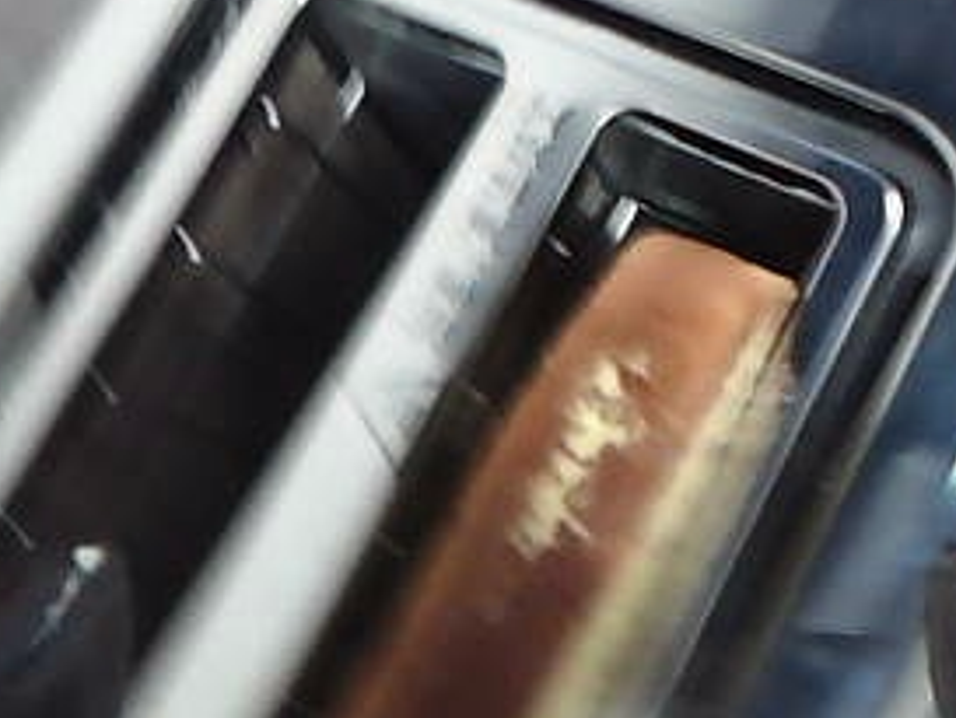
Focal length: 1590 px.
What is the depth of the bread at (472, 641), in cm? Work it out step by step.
Real span ≈ 2.3 cm
Edges: (401, 599), (597, 715)
Apparent span = √((597 - 401)² + (715 - 599)²) = 228 px
Distance = focal length × real span / apparent span = 1590 × 2.3 / 228 = 16.0 cm
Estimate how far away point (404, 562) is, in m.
0.221
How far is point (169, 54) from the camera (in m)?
0.250
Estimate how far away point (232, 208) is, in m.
0.254
